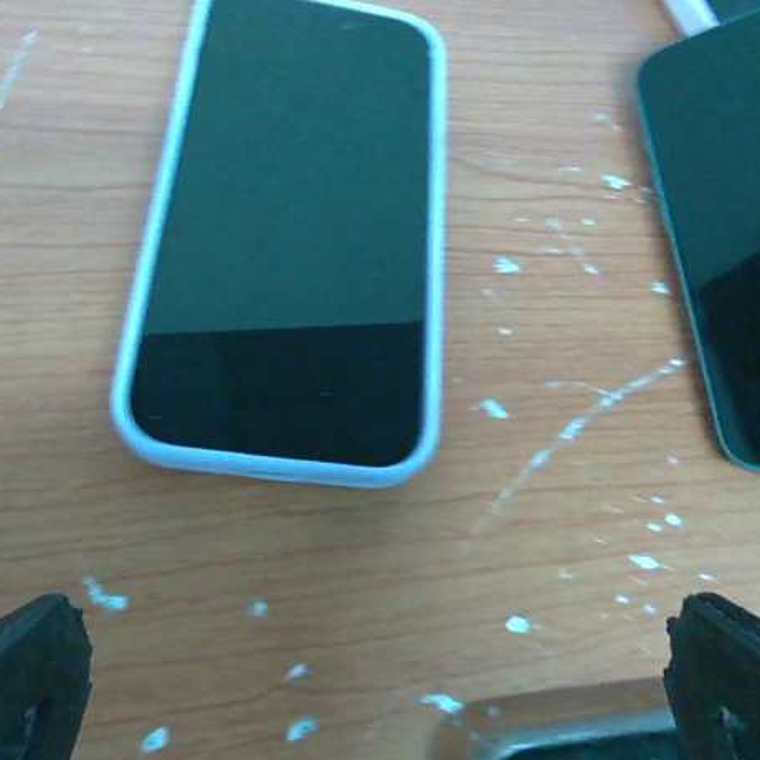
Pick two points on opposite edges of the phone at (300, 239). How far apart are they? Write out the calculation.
Actual size ≈ 7.7 cm
Opposite edges: (146, 226), (442, 251)
Apparent size = √((442 − 146)² + (251 − 226)²) = 297 px
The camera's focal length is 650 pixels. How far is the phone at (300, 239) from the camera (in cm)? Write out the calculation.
Depth = focal length × actual size / apparent size = 650 × 7.7 / 297 = 16.9 cm
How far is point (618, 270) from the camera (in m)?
0.202
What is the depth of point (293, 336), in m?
0.158
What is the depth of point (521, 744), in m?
0.139
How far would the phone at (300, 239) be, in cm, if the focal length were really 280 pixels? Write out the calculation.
Depth = focal length × actual size / apparent size = 280 × 7.7 / 297 = 7.3 cm
